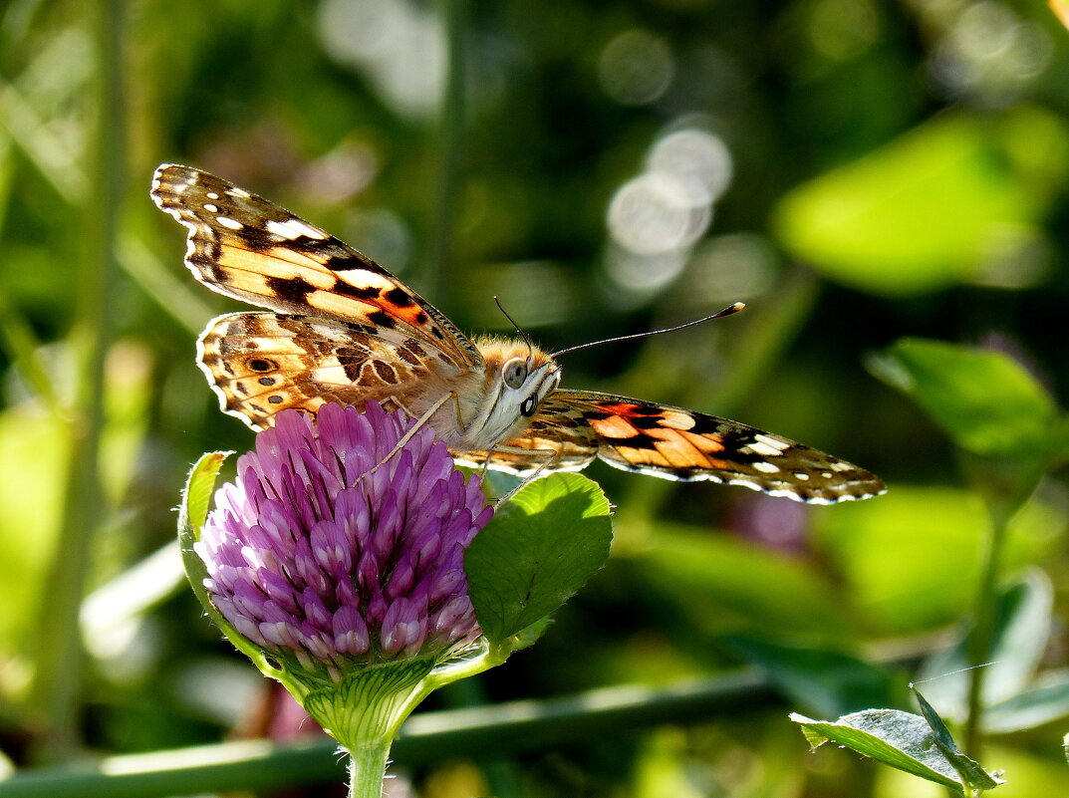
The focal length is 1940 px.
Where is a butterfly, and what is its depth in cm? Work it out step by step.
Location: (435, 363)
Edge pixels: (151, 196), (868, 496)
Apparent size = √((868 - 151)² + (496 - 196)²) = 777 px
Real size ≈ 6.4 cm
Distance from the camera = focal length · real size / apparent size = 1940 · 6.4 / 777 = 16.0 cm
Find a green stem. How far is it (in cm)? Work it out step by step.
Location: (983, 630)
Edge pixels: (968, 753), (996, 512)
Apparent size = √((996 - 968)² + (753 - 512)²) = 243 px
Real size ≈ 1.9 cm
Distance from the camera = focal length · real size / apparent size = 1940 · 1.9 / 243 = 15.2 cm
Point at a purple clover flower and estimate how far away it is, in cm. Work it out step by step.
Location: (345, 541)
Edge pixels: (201, 530), (462, 551)
Apparent size = √((462 - 201)² + (551 - 530)²) = 262 px
Real size ≈ 1.8 cm
Distance from the camera = focal length · real size / apparent size = 1940 · 1.8 / 262 = 13.3 cm
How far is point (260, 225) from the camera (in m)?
0.159
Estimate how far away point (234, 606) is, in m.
0.131
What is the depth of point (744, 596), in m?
0.199
